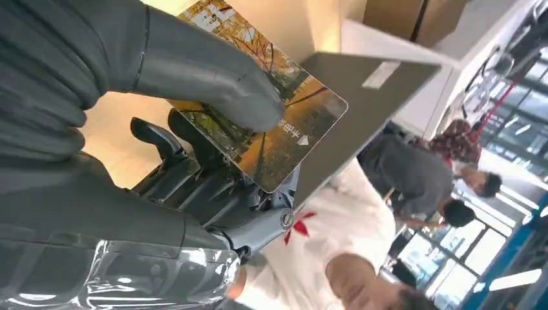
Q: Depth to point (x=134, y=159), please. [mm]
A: 415 mm
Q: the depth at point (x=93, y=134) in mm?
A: 347 mm
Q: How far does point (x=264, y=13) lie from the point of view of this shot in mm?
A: 416 mm
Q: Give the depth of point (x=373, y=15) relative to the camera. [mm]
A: 572 mm
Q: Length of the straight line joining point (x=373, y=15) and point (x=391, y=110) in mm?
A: 351 mm
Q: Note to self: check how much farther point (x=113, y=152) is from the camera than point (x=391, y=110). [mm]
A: 59 mm
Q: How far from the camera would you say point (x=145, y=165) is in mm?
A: 434 mm
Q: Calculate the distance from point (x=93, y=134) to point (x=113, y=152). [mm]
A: 41 mm
